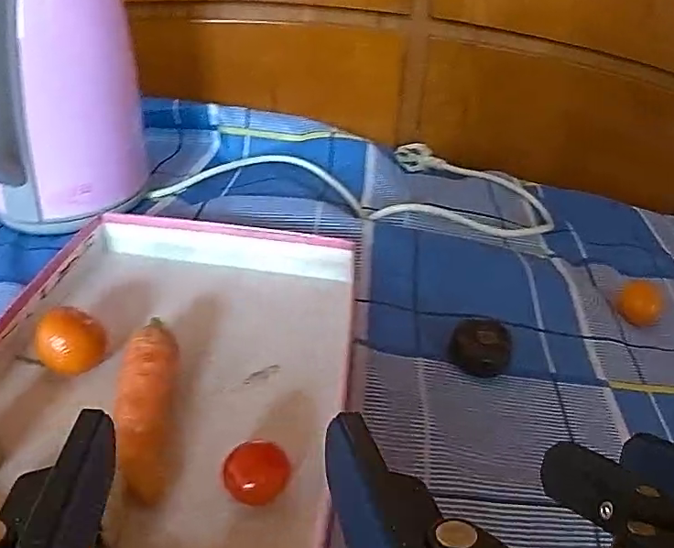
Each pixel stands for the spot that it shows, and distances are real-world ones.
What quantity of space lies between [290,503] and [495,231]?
0.959 ft

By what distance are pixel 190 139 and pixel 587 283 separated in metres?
0.416

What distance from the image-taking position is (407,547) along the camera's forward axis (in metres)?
0.077

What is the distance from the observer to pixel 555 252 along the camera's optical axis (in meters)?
0.477

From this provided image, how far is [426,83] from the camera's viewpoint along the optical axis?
1.878 ft

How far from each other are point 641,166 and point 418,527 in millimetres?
659

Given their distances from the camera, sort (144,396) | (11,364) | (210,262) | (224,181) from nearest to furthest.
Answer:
(144,396), (11,364), (210,262), (224,181)

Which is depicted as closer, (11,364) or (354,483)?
(354,483)

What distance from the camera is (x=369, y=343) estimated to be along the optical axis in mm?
347

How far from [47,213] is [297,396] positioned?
9.87 inches

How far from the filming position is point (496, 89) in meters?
0.571

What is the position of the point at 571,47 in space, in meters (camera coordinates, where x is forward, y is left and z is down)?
(0.541, -0.266, -0.239)

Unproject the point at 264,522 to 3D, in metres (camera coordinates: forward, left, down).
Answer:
(0.223, 0.028, 0.106)

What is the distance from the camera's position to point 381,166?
0.553 m

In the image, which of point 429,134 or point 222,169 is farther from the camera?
point 429,134

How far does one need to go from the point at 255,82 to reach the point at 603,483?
0.529 meters

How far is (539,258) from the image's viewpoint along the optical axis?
17.95 inches

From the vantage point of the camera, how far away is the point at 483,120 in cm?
58.9

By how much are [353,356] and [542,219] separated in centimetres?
29.0

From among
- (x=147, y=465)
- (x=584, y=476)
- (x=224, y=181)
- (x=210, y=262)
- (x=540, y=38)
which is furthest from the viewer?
(x=540, y=38)

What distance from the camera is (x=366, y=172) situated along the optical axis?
54.6 cm

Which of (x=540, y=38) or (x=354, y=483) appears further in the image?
(x=540, y=38)

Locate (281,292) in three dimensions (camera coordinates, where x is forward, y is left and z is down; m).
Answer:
(0.365, 0.036, 0.012)
